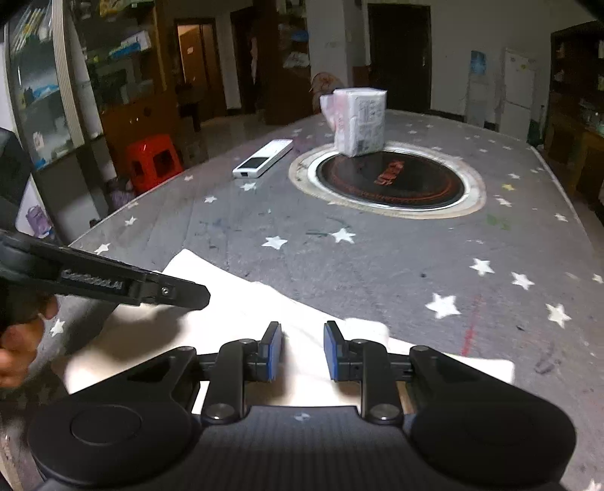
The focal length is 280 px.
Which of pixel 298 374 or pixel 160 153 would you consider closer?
pixel 298 374

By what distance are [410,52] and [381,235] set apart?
4712 millimetres

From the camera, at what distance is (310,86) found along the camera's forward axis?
3.52 metres

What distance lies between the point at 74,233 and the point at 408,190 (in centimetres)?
198.6

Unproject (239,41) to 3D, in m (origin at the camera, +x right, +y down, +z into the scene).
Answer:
(-1.006, -3.586, 3.454)

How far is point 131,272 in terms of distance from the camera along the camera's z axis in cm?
12.6

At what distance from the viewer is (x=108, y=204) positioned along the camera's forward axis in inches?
58.48

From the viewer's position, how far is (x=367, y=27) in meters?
3.25

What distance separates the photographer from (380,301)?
0.21 meters

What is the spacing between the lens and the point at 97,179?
139.4 cm

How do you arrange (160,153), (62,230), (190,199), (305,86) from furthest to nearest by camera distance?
1. (305,86)
2. (160,153)
3. (62,230)
4. (190,199)

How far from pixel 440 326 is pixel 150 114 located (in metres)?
2.33

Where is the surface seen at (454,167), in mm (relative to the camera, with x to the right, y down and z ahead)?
(267, -164, 419)

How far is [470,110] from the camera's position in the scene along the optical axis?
3264 millimetres

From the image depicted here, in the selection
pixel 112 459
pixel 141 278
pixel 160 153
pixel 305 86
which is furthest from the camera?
pixel 305 86

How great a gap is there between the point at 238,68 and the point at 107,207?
3564 mm

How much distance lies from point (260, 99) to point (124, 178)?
8.432 feet

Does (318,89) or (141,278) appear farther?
(318,89)

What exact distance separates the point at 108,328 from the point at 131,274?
0.10 meters

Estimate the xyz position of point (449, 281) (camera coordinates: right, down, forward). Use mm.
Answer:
(125, 17, 214)

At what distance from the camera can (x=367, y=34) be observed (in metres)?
3.34

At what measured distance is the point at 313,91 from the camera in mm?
3607

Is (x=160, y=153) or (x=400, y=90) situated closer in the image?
(x=160, y=153)
